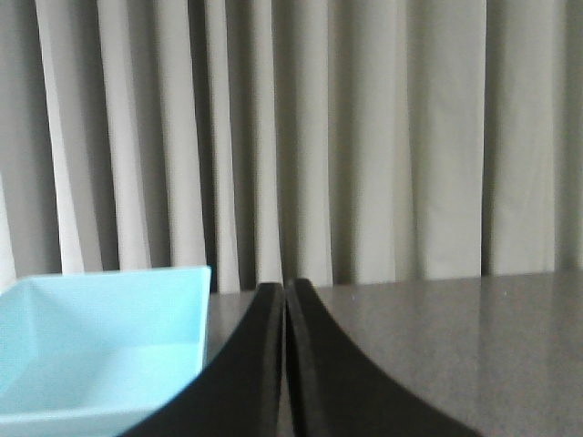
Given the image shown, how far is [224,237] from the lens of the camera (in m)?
0.773

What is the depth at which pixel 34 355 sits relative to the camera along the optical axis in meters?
0.567

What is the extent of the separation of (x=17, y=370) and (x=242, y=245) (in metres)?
0.374

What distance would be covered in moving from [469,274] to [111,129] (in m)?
0.677

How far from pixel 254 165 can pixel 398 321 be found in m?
0.340

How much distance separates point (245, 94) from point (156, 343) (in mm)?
413

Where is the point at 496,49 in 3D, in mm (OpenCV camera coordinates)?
(345, -251, 759)

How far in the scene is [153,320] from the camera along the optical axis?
589mm

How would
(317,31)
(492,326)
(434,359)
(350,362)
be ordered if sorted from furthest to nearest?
(317,31) → (492,326) → (434,359) → (350,362)

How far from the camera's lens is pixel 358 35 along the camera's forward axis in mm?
742

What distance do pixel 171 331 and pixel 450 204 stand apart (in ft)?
1.707

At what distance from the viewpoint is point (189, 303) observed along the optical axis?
1.949ft

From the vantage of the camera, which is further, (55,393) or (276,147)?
(276,147)

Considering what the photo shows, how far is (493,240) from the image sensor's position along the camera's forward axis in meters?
0.830

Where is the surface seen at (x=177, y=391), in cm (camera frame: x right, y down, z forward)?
(-12.4, 20.8, 48.5)

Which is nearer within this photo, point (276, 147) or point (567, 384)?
point (567, 384)

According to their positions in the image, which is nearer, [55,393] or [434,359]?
[55,393]

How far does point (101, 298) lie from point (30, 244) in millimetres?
255

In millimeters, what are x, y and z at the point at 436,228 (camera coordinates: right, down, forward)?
(264, 54, 818)

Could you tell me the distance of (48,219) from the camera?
75.8 centimetres

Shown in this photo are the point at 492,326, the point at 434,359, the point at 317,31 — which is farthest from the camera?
the point at 317,31

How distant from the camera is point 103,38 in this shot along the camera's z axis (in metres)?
0.700

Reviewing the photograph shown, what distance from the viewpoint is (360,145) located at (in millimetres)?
777
